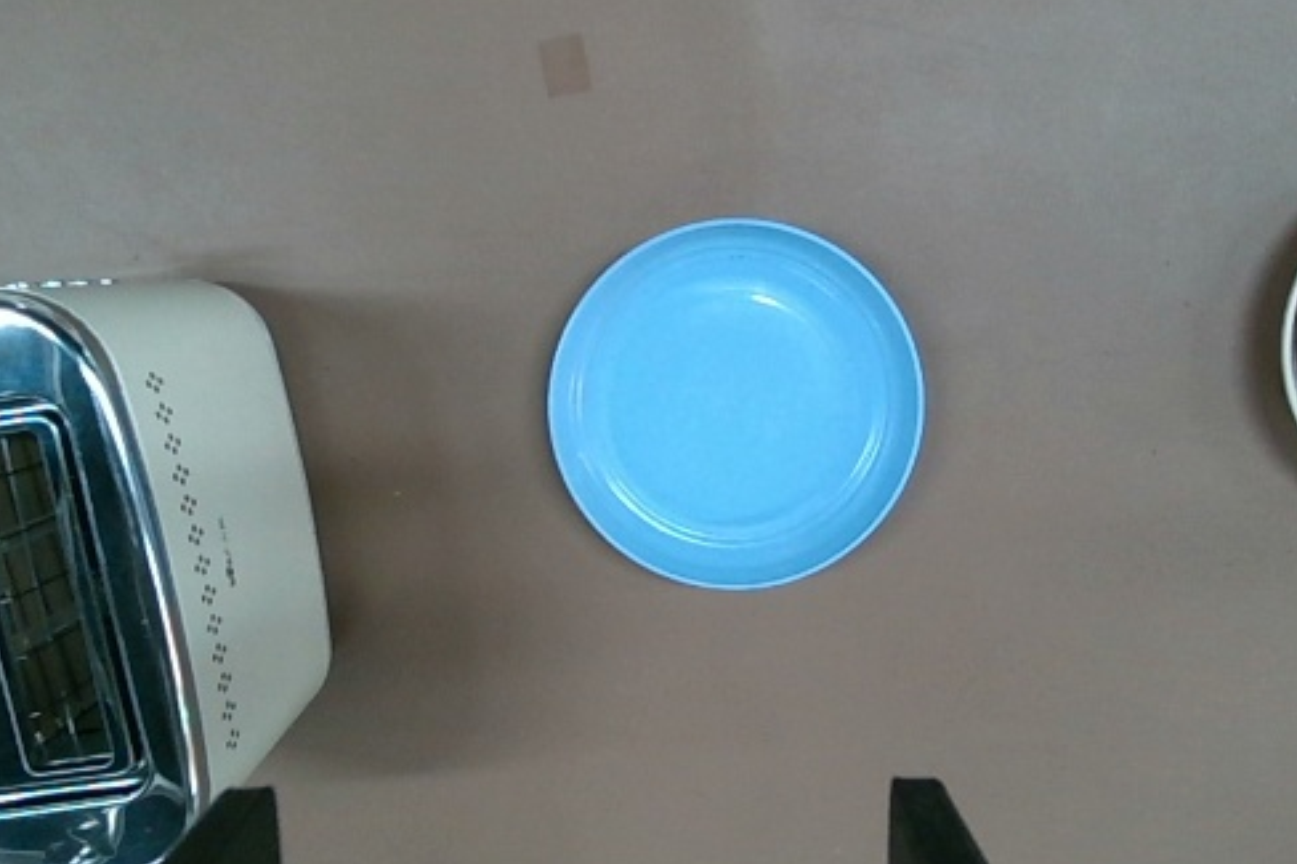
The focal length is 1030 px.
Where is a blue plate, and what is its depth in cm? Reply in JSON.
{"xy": [734, 389], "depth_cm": 55.8}
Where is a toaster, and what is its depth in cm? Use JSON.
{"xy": [91, 432], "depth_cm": 39.0}
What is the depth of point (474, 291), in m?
0.56
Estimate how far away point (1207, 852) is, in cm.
60.5
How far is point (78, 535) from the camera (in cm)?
40.0
